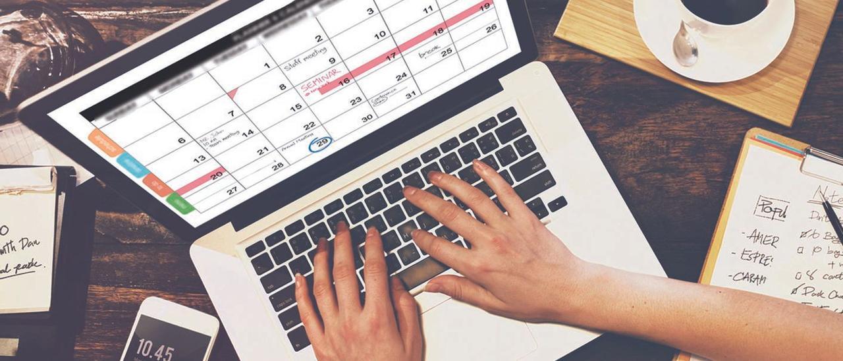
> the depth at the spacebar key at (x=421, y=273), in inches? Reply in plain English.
Along the camera's viewing axis, the spacebar key at (x=421, y=273) is 24.5 in out.
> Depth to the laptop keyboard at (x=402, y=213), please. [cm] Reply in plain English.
The camera sees the laptop keyboard at (x=402, y=213) at a depth of 62.6 cm.
